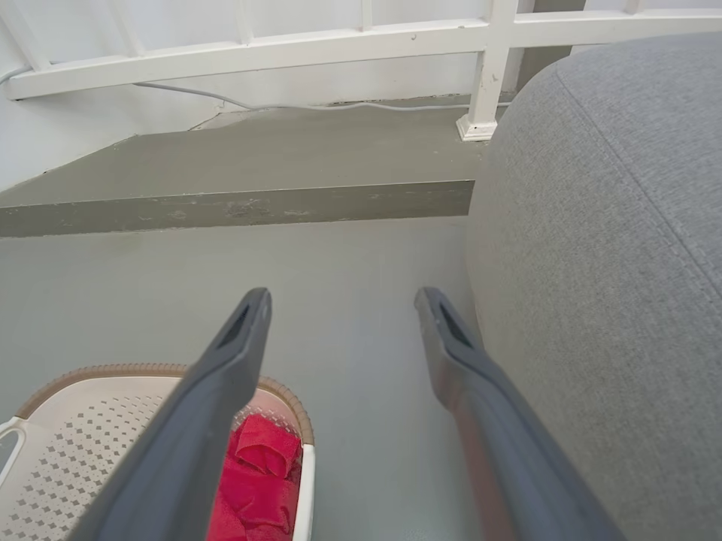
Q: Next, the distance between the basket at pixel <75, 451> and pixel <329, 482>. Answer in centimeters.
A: About 27.4 cm, straight-line.
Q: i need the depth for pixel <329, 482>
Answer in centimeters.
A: Close to 38.9 cm.
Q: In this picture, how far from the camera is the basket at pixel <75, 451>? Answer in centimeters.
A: Estimated at 36.0 cm.
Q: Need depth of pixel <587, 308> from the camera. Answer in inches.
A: Pixel <587, 308> sits about 8.0 in away.
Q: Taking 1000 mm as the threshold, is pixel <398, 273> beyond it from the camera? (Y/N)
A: N.
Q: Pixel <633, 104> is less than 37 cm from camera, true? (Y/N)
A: Y.
